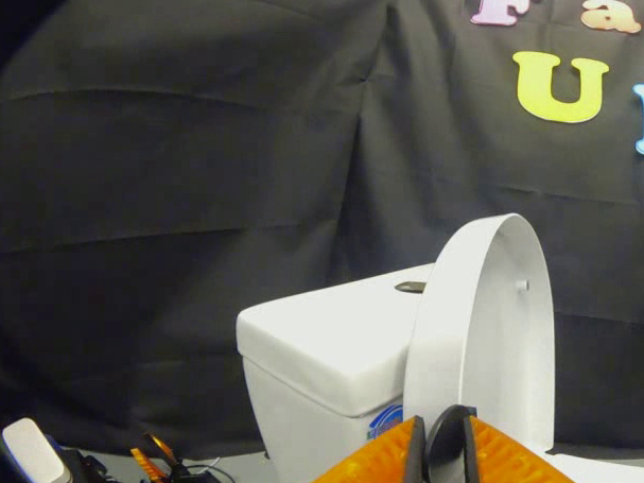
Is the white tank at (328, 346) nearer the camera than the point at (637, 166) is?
Yes.

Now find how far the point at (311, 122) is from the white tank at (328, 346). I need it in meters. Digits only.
0.919

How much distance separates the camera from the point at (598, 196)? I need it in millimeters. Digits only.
743

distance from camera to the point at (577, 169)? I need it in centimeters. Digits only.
78.0

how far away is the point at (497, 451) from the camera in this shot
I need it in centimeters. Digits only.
8.8

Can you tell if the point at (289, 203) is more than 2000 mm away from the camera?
No.

